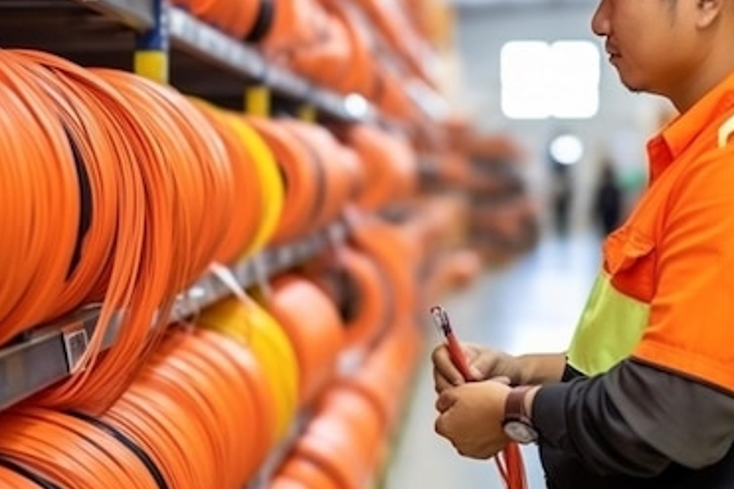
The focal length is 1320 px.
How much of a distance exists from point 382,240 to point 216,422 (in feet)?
12.8

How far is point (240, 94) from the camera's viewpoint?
5056mm

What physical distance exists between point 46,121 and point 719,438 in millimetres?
1058

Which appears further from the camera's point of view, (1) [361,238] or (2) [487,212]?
(2) [487,212]

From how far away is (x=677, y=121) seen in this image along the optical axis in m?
2.08

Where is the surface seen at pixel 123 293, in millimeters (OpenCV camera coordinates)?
(-427, 86, 2350)

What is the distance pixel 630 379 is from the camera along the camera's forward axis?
187 cm

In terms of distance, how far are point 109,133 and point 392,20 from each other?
23.9ft

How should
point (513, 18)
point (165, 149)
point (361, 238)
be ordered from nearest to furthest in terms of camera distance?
1. point (165, 149)
2. point (361, 238)
3. point (513, 18)

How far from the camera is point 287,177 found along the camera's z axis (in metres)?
4.03

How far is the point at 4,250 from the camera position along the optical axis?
67.3 inches

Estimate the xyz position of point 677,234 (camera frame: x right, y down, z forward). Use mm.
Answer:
(444, -14, 1878)

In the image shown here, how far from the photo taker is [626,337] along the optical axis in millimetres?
2075

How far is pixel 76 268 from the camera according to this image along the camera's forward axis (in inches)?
82.0

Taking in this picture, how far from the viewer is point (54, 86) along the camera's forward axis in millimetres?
2103

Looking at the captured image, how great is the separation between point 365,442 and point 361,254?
4.06 feet

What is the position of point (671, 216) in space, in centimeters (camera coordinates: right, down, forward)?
(45, -4, 192)

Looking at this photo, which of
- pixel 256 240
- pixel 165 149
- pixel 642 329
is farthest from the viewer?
pixel 256 240

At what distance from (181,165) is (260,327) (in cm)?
127

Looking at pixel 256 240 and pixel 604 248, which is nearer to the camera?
pixel 604 248

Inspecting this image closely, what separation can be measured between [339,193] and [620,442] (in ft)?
10.6

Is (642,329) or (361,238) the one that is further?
(361,238)

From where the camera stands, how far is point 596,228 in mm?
27567
